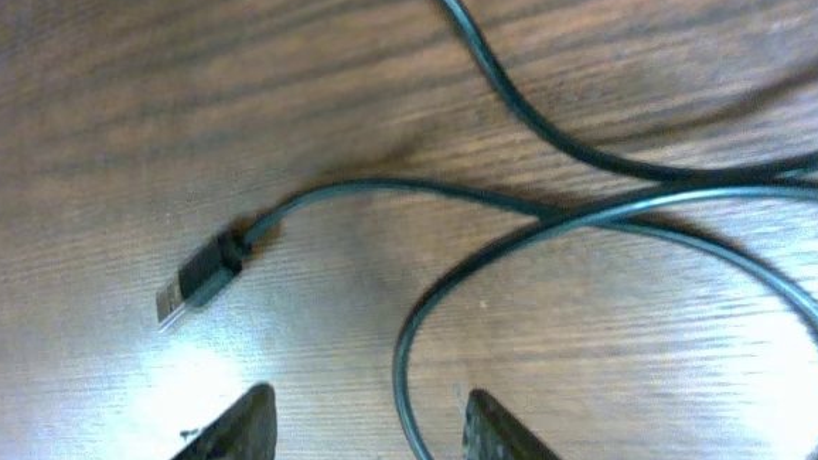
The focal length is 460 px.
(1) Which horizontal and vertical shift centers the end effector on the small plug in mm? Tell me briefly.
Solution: About 42mm to the left and 14mm up.
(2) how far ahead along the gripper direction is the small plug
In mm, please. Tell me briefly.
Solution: 35mm in the pointing direction.
